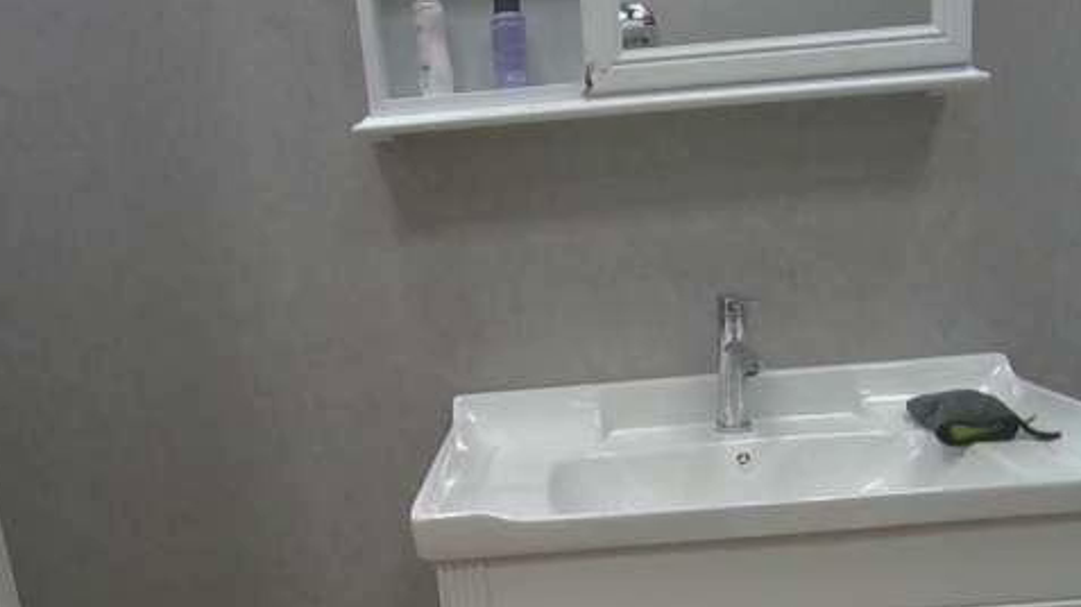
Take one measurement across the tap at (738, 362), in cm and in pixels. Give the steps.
Actual size ≈ 18.7 cm
Endpoints: (737, 431), (740, 298)
Size in the image = √((740 − 737)² + (431 − 298)²) = 133 px
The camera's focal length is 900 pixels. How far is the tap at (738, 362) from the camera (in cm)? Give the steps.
Distance from the camera = focal length × actual size ÷ size in the image = 900 × 18.7 ÷ 133 = 126.5 cm
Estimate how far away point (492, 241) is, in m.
1.257
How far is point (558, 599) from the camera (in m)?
0.894
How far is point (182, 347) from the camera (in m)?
1.300
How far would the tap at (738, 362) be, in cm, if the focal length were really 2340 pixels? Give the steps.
Distance from the camera = focal length × actual size ÷ size in the image = 2340 × 18.7 ÷ 133 = 329.0 cm
